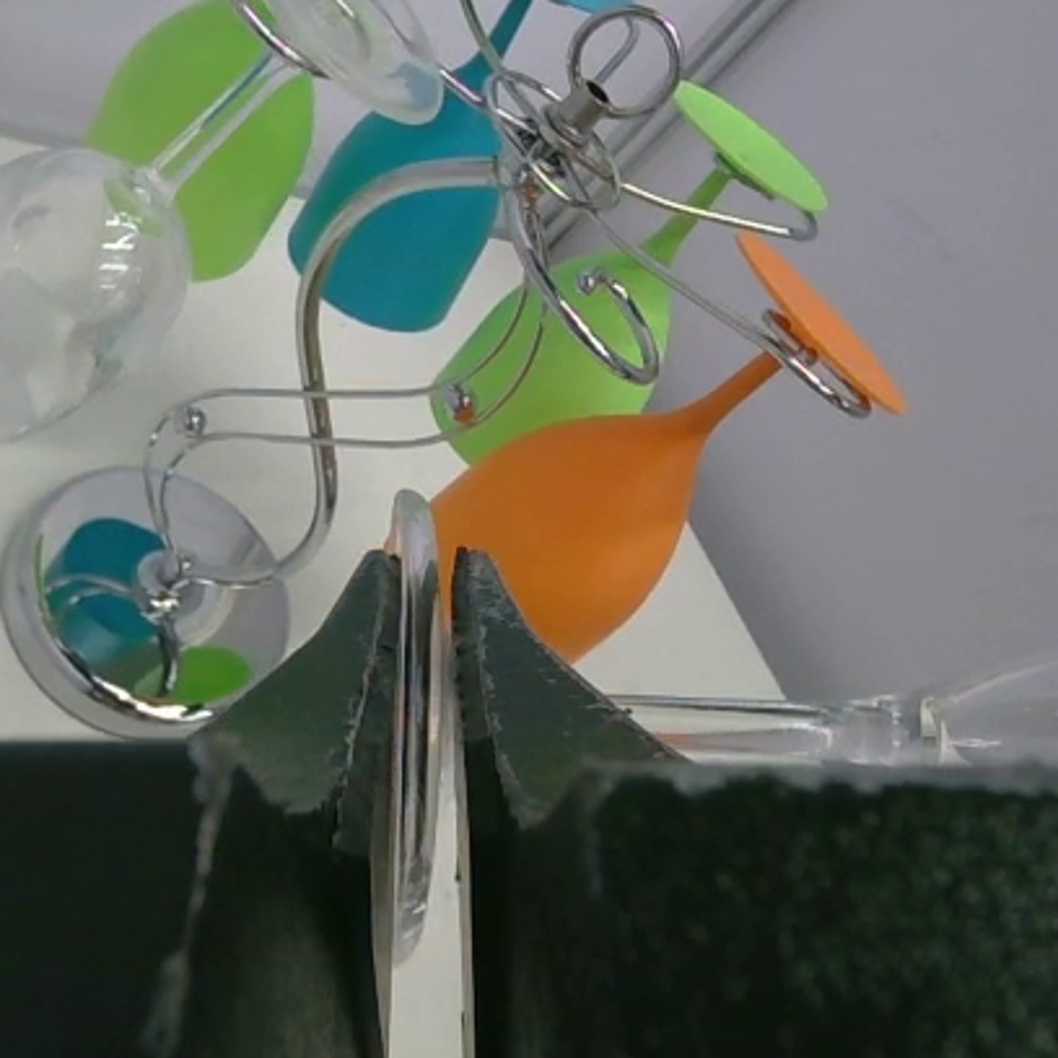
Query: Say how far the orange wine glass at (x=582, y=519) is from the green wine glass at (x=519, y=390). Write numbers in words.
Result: Eight centimetres
